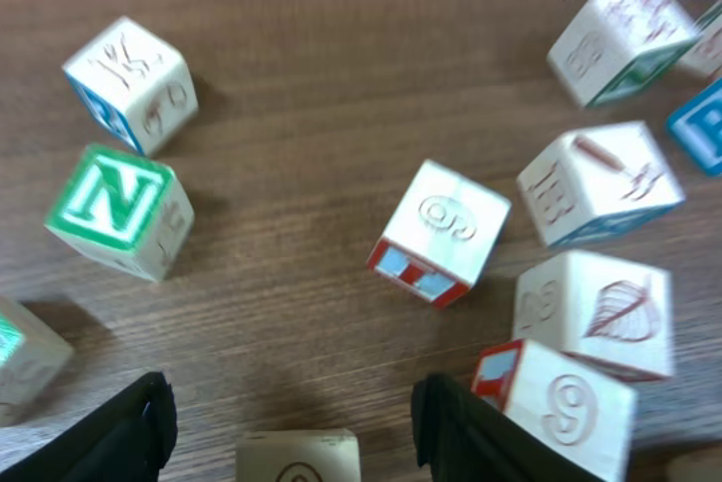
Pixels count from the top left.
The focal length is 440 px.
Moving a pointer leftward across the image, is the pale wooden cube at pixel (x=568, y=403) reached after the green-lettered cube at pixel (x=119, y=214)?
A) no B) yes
A
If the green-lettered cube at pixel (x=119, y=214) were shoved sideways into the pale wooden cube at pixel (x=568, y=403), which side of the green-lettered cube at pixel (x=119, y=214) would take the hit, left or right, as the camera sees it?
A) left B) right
B
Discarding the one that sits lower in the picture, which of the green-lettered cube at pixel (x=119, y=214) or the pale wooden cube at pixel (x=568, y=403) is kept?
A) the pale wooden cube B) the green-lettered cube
B
